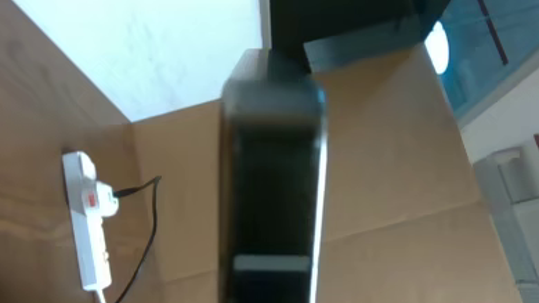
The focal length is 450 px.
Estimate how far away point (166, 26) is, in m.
0.789
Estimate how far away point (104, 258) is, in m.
0.681
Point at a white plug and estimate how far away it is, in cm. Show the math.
Position in the image: (93, 201)
Endpoints: (85, 154), (106, 285)
Apparent span = √((106 − 85)² + (285 − 154)²) = 133 px
Physical span ≈ 20.0 cm
Distance = focal length × physical span ÷ apparent span = 450 × 20.0 ÷ 133 = 67.7 cm
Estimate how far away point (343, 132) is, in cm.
108.9
